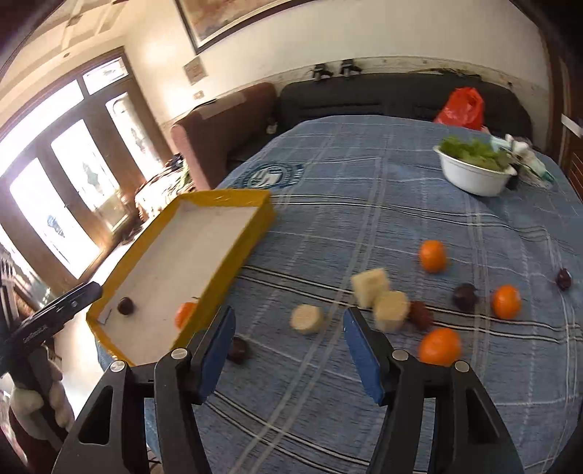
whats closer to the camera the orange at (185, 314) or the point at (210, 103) the orange at (185, 314)
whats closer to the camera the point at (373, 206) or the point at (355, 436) the point at (355, 436)
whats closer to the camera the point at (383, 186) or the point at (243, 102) the point at (383, 186)
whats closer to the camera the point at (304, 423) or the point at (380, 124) the point at (304, 423)
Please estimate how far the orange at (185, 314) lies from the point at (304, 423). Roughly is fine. approx. 7 inches
